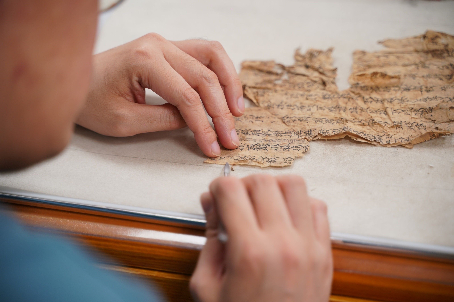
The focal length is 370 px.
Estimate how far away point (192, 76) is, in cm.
35.2
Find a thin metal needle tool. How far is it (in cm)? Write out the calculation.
Pixel: (221, 227)
Edge pixels: (222, 241), (226, 162)
Apparent span = √((226 − 222)² + (241 − 162)²) = 79 px
Real span ≈ 5.2 cm
Distance from the camera = focal length × real span ÷ apparent span = 370 × 5.2 ÷ 79 = 24.4 cm
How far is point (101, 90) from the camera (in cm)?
35.4
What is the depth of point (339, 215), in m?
0.294
